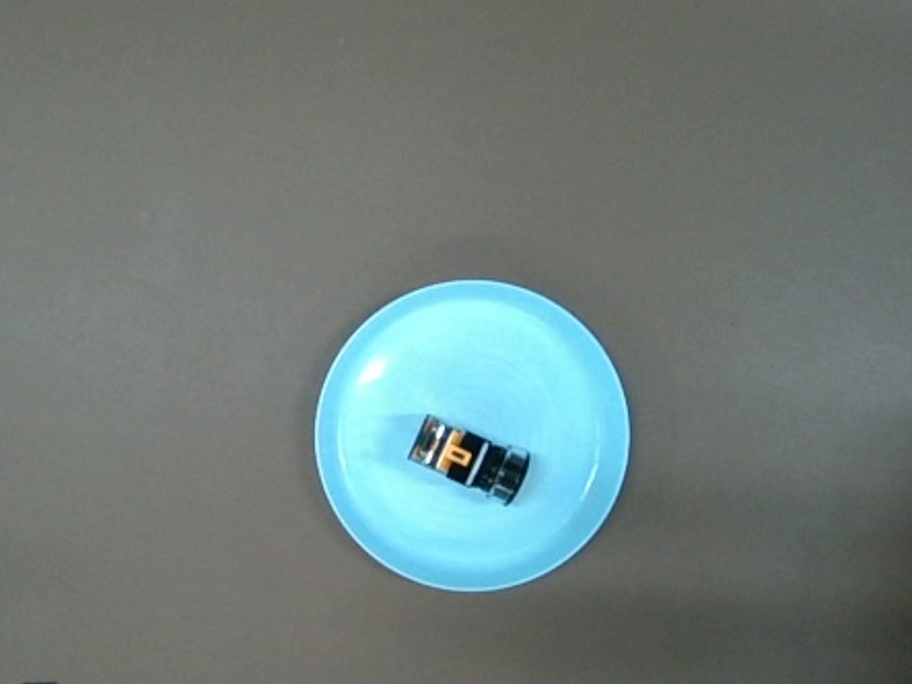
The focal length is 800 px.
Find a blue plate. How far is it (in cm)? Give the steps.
Position in the image: (488, 357)
Opposite edges: (316, 435), (628, 435)
Apparent size = 628 − 316 = 312 px
True size ≈ 18.6 cm
Depth = focal length × true size ÷ apparent size = 800 × 18.6 ÷ 312 = 47.7 cm
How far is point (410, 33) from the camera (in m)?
0.489
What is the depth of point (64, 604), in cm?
52.4
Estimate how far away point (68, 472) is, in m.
0.521
